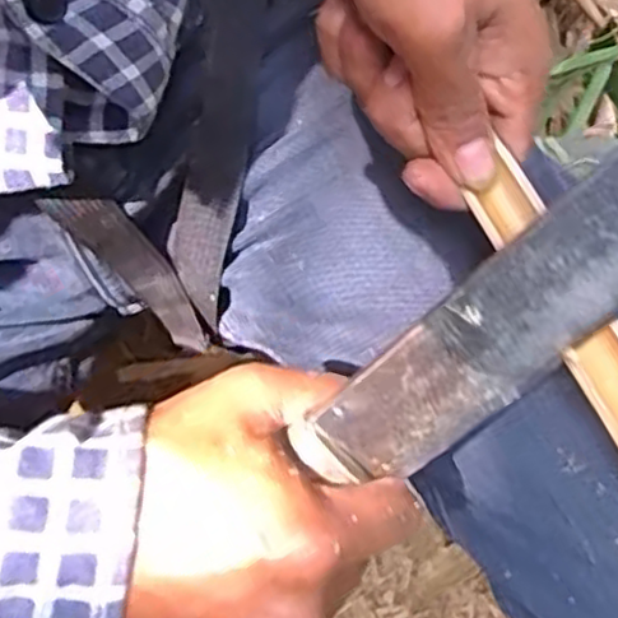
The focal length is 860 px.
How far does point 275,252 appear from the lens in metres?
0.36

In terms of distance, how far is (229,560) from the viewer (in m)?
0.27

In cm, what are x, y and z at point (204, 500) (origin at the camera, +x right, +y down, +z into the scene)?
(-3.0, 5.6, 27.0)

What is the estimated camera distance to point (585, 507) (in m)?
0.31

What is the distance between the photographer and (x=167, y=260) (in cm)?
38.9

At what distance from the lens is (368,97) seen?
0.28 metres

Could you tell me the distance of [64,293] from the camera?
39.8 centimetres

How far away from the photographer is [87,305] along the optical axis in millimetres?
410

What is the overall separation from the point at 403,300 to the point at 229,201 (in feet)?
0.29

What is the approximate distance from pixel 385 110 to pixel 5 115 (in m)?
0.14

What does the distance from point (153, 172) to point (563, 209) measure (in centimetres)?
17.4

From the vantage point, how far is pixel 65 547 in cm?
26.5

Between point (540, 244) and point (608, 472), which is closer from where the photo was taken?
point (540, 244)

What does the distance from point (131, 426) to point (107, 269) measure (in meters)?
0.12

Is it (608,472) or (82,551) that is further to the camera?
(608,472)

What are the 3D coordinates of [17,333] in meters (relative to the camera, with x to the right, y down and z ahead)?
(-0.128, 0.009, 0.397)

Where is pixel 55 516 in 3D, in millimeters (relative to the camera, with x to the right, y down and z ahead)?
(-73, 59, 267)

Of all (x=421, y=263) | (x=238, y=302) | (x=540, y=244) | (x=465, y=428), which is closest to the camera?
(x=540, y=244)

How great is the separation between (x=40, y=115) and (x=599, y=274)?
0.652 ft

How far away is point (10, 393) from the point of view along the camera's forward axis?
39.0 cm

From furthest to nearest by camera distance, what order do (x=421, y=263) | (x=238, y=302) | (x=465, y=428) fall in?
1. (x=238, y=302)
2. (x=421, y=263)
3. (x=465, y=428)

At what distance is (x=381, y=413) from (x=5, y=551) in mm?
117

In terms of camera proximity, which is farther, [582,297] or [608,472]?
[608,472]
